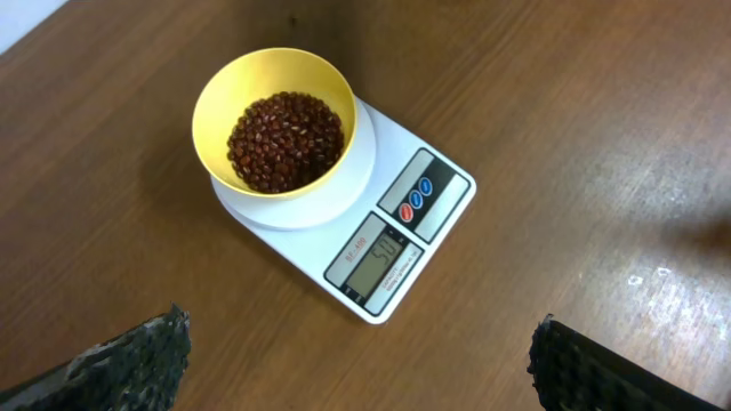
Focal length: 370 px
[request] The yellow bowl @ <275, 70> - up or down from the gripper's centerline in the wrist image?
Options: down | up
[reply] up
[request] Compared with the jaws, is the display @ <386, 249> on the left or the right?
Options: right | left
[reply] right
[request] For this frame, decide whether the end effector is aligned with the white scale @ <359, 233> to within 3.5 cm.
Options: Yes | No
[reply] No
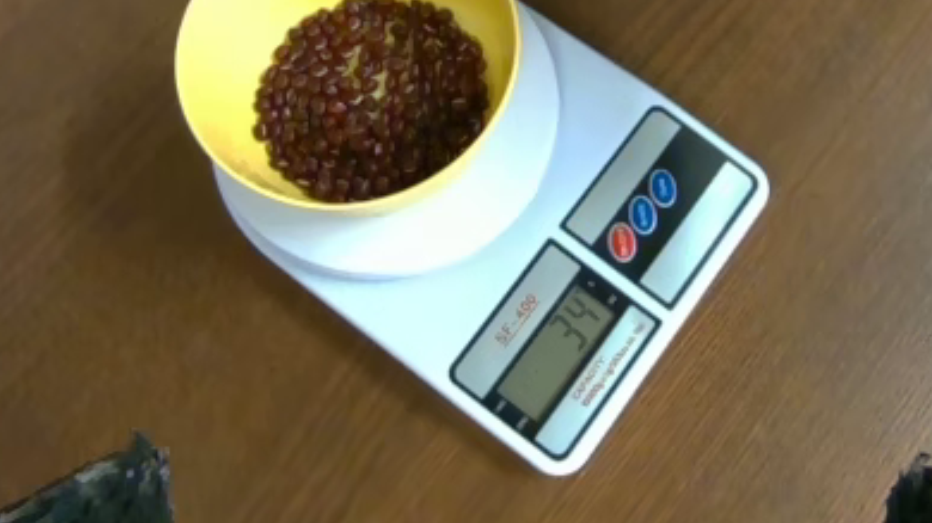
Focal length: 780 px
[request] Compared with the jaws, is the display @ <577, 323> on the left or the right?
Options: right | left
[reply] right
